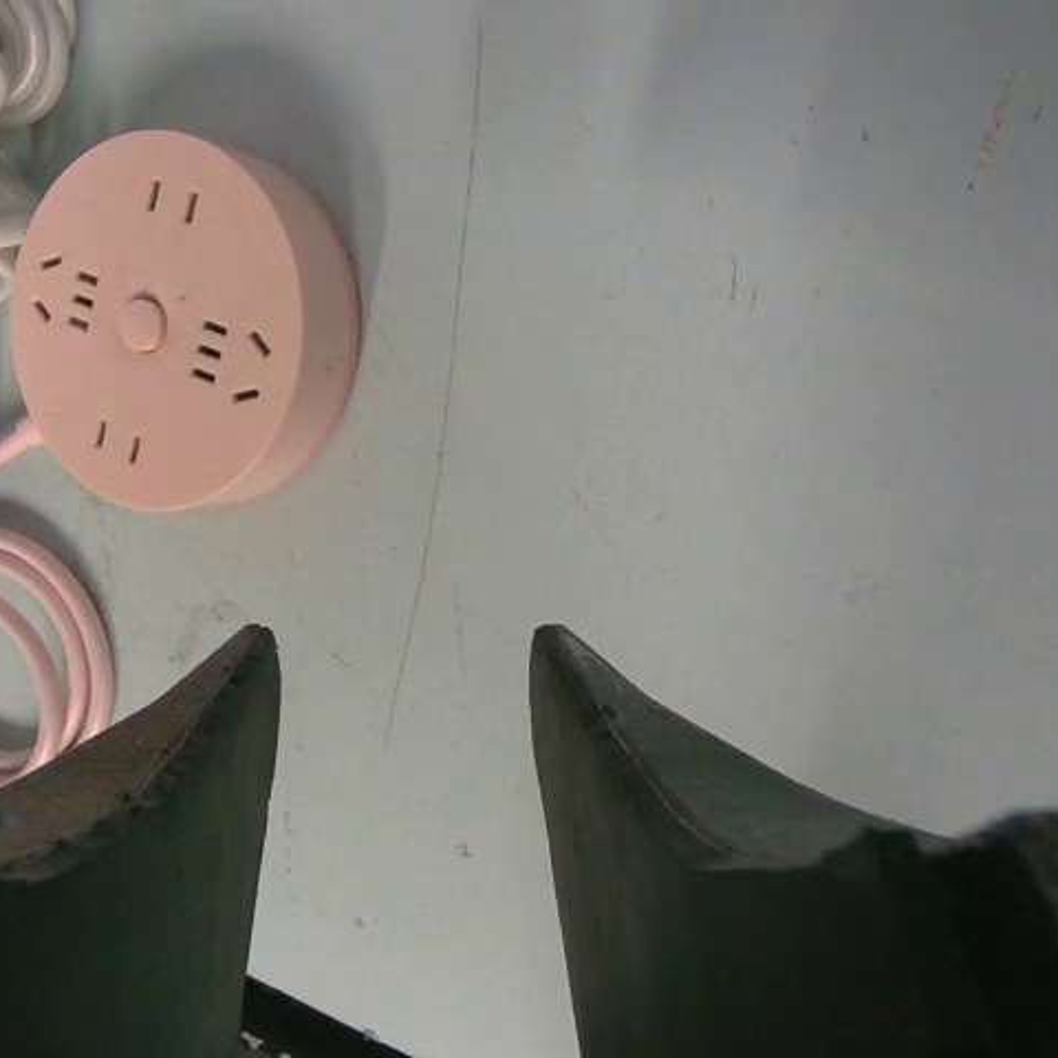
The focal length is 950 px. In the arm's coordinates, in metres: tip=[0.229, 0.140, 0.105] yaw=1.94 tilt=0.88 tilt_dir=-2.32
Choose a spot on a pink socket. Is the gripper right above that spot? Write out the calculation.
Pink socket: at (186, 285)
Spot straight below the gripper: (590, 558)
Gap right in the picture ≈ -0.098 m
Gap up in the picture ≈ 0.070 m
Picture right, in the arm's axes = (cos(yaw), sin(yaw)) = (cos(1.94), sin(1.94)) = (-0.361, 0.933)
Picture up, in the arm's axes = (-sin(yaw), cos(yaw)) = (-0.933, -0.361)
Move = gap right × picture right + gap up × picture up = -0.098 × (-0.361, 0.933) + 0.070 × (-0.933, -0.361) = (-0.030, -0.117) m
Goal = tip + move = (0.229, 0.140) + (-0.030, -0.117) = (0.199, 0.023) m
Length of the move = √((-0.030)² + (-0.117)²) = 0.121 m
Lined up (within 0.02 m)? 0.121 ≥ 0.02, so no
